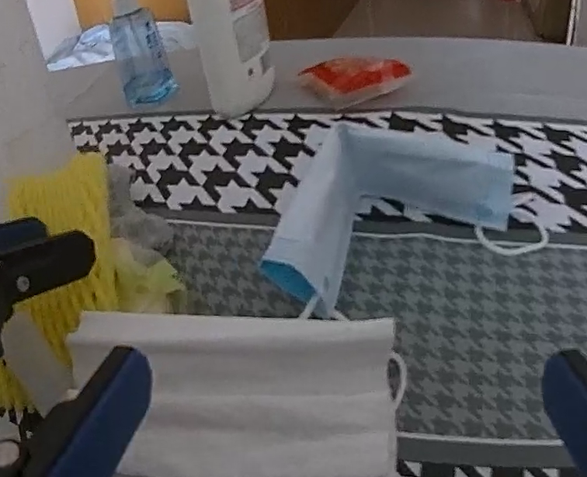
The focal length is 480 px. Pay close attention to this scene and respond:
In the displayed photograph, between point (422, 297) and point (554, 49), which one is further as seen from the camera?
point (554, 49)

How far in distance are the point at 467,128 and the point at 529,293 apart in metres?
0.14

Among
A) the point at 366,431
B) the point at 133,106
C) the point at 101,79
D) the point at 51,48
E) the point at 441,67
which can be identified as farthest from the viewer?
the point at 51,48

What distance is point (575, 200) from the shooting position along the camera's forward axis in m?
0.23

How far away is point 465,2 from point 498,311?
3.42 meters

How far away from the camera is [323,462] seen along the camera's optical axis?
146mm

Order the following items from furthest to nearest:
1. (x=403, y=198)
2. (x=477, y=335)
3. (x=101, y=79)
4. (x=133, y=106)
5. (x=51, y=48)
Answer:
(x=51, y=48), (x=101, y=79), (x=133, y=106), (x=403, y=198), (x=477, y=335)

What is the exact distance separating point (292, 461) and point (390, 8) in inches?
129.14

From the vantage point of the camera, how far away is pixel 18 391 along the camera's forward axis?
0.587 feet

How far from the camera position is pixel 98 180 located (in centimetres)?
19.5

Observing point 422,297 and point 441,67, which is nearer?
point 422,297

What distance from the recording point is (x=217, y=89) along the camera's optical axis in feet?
1.13

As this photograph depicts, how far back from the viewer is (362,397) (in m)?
0.16

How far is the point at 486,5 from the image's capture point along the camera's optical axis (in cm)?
284.2

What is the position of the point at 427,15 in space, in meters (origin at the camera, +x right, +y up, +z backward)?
(0.841, 1.436, -2.747)

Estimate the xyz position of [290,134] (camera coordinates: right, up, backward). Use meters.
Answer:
(-0.003, 0.072, -0.326)

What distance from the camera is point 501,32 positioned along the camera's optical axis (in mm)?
2413

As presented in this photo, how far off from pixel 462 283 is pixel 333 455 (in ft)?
0.33

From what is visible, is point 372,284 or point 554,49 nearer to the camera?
point 372,284

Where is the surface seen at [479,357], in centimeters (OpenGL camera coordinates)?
(7.2, -4.8, -17.4)

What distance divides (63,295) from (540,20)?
9.492 feet

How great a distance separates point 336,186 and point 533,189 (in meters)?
0.12

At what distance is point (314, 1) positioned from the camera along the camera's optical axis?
7.285 feet
